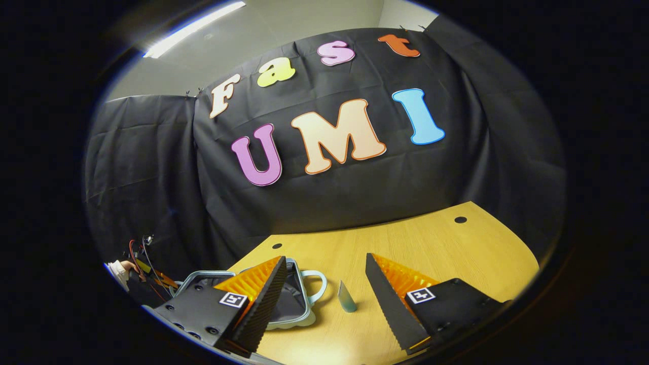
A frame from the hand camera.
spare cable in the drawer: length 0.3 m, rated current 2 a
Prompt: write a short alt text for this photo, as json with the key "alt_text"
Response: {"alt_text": "fisheye view of a wooden table in front of a black curtain with colourful letters on it"}

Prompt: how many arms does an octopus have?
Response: eight

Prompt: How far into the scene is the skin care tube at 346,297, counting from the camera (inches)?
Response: Depth: 10.6 inches.

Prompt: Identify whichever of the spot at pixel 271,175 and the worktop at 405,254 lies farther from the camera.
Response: The spot at pixel 271,175 sits farther back.

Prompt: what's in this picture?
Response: a fisheye view of two gripper fingers over a wooden table with an open case and a small upright item on it, in front of a black curtain with colourful letters.

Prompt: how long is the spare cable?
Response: 0.3 m

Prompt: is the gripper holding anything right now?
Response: no, its fingers are open and there's nothing between them in its grip.

